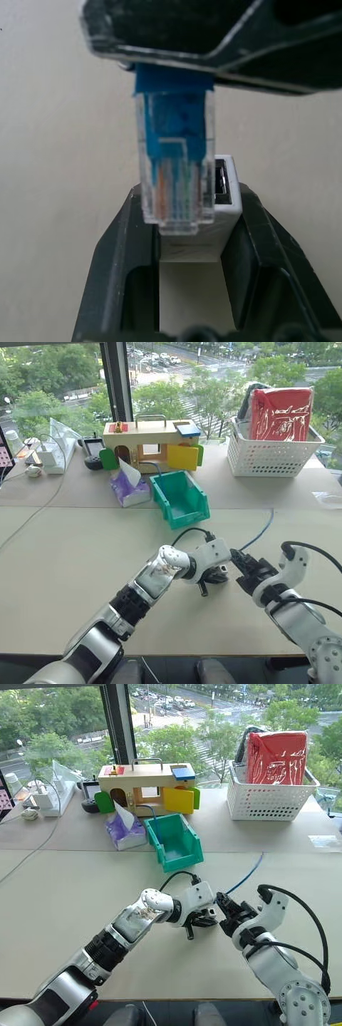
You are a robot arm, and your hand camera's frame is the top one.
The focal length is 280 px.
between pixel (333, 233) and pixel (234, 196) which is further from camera Pixel (333, 233)
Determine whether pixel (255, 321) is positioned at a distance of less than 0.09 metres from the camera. Yes
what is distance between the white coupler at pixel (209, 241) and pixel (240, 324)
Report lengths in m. About 0.021 metres
